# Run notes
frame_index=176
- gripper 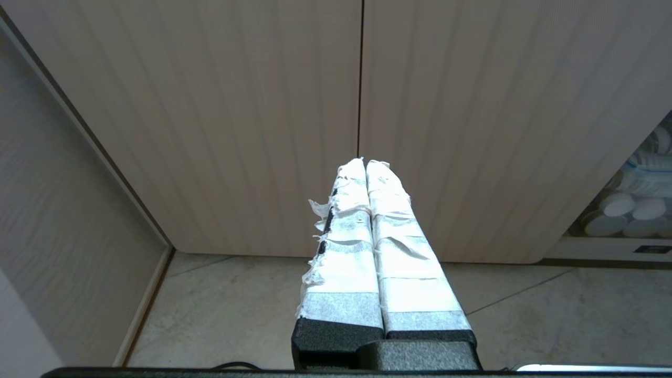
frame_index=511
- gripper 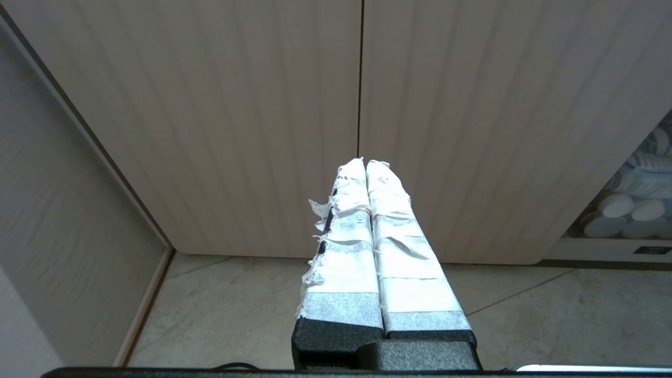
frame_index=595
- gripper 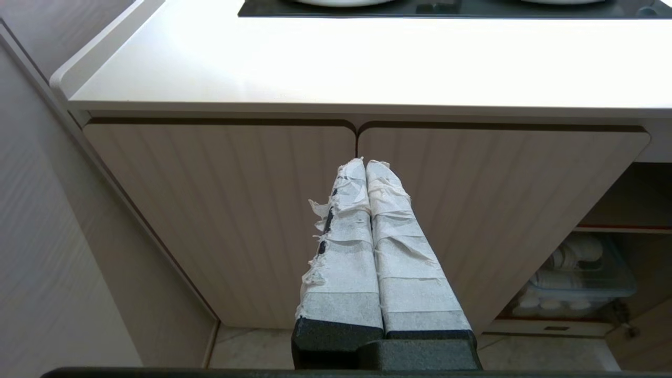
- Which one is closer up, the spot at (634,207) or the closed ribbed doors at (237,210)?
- The closed ribbed doors at (237,210).
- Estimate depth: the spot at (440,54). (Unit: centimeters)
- Approx. 55.0 cm.
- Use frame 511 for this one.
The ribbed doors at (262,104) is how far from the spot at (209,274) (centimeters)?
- Approx. 52.6 cm.
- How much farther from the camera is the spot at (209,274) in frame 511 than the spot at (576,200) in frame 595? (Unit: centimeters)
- 25.9 cm.
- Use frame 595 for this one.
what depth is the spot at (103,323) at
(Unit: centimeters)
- Approx. 65.7 cm.
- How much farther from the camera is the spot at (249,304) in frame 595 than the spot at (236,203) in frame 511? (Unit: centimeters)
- 33.5 cm.
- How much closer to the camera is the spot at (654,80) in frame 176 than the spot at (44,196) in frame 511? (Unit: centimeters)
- 9.8 cm.
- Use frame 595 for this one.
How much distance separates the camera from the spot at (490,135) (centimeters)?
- Approx. 48.7 cm.
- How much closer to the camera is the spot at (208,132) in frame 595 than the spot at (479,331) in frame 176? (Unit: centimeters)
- 23.1 cm.
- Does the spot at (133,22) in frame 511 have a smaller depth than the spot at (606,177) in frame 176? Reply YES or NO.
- YES.
